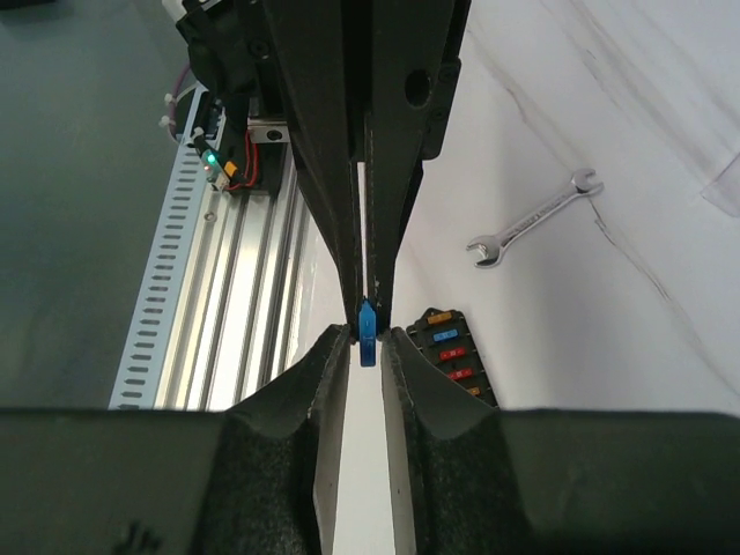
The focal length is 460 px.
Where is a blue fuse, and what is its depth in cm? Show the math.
Position in the image: (368, 328)
Opposite edges: (367, 301), (367, 365)
Size in the image = 365 − 301 = 64 px
Real size ≈ 2.1 cm
Distance = focal length × real size / size in the image = 460 × 2.1 / 64 = 15.1 cm
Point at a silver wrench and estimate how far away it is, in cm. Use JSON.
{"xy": [491, 245], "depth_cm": 42.4}
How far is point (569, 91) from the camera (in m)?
0.49
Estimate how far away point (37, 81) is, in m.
0.56
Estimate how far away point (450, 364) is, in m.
0.36
